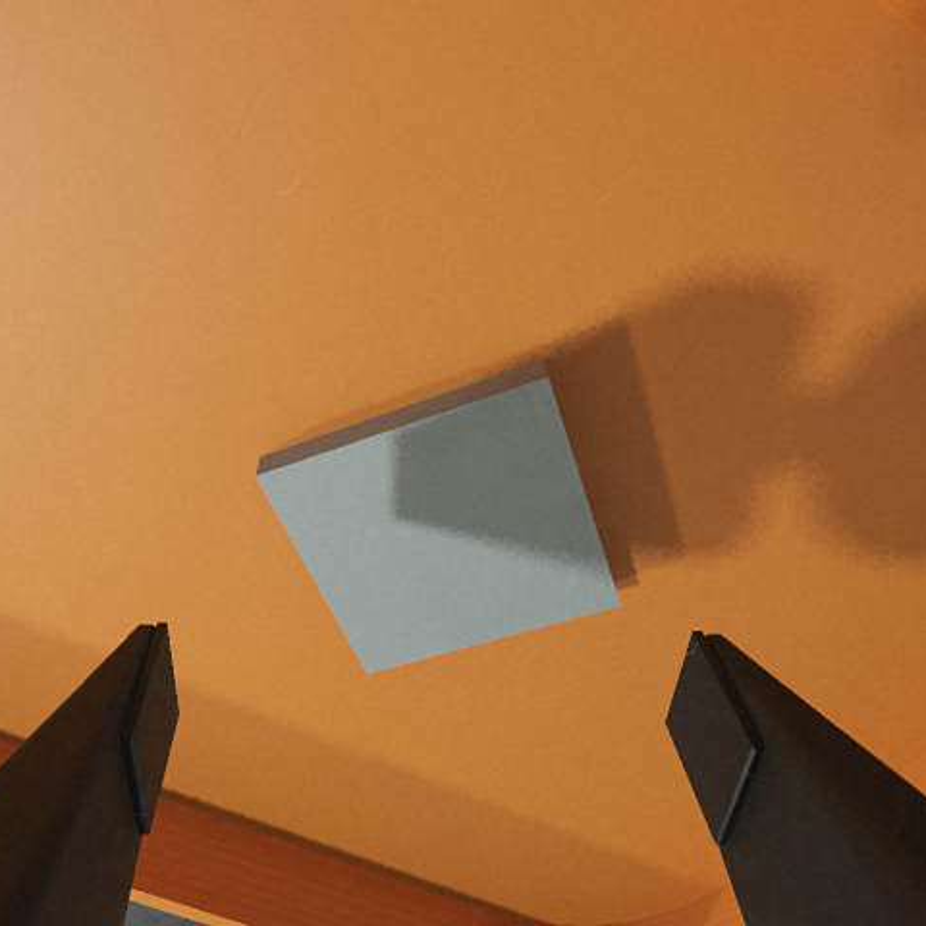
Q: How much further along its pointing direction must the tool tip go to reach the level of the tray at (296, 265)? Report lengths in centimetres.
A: 4.8 centimetres.
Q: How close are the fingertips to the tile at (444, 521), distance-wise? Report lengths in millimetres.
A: 43 millimetres.
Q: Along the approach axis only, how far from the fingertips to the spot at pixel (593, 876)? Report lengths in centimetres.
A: 5.2 centimetres.
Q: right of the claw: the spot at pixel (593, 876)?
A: Yes.
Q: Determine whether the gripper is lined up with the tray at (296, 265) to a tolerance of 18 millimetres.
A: No.
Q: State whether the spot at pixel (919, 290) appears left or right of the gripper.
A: Right.
